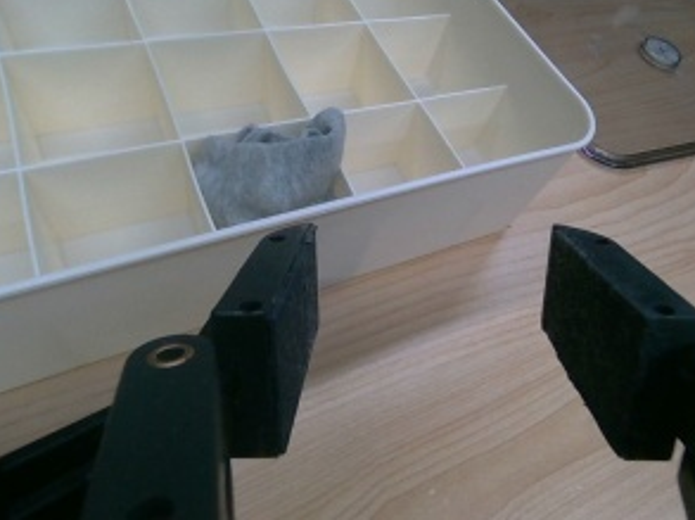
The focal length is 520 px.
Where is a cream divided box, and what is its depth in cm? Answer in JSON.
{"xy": [74, 60], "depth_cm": 22.5}
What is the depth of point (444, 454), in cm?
21.4
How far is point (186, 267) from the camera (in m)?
0.16
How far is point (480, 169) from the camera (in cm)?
19.9
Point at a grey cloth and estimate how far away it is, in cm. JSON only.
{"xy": [266, 172], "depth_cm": 20.2}
